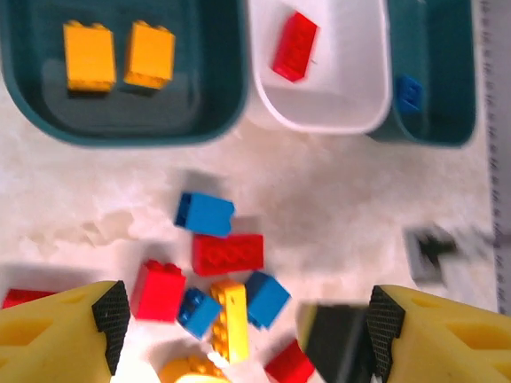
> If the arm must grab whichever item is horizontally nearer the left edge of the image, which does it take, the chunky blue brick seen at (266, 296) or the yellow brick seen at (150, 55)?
the yellow brick
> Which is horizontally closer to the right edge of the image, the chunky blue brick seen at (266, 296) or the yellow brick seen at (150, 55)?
the chunky blue brick
